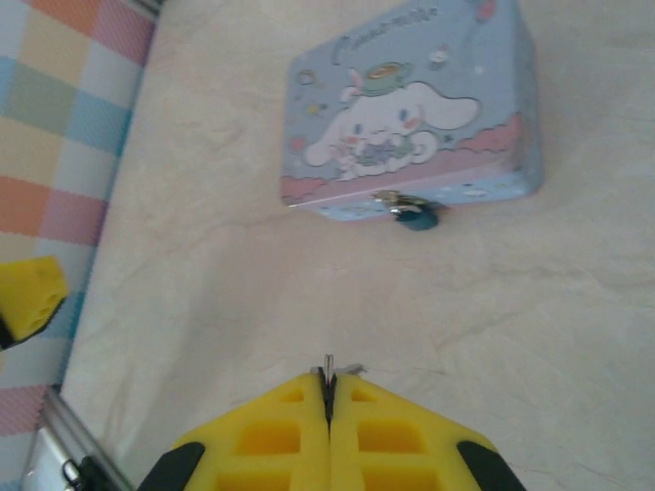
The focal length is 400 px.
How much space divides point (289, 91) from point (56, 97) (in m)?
0.540

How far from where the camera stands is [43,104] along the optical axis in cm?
64.6

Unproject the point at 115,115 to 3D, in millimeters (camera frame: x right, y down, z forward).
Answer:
(-380, -241, 730)

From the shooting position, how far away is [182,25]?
2.081 feet

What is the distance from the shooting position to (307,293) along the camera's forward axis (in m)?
0.378

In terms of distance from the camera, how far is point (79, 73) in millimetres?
676

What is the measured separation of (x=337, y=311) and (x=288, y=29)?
335 mm

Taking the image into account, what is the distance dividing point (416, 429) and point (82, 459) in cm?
67.6

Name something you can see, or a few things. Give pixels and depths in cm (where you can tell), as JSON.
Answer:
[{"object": "key", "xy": [328, 366]}, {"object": "padlock", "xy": [417, 215], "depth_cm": 29.2}, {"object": "pastel box", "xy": [409, 102], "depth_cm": 25.3}]

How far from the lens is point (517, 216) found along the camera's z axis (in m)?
0.273

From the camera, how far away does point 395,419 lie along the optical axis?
7.1 cm

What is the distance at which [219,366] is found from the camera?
0.437 metres

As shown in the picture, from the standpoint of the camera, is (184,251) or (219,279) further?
(184,251)

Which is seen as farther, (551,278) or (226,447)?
(551,278)

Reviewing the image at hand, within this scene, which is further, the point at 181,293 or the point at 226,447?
the point at 181,293

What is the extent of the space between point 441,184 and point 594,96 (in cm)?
11.7

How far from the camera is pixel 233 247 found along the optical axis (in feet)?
1.501

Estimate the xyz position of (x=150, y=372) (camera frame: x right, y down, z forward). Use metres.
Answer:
(-0.223, 0.164, 0.519)
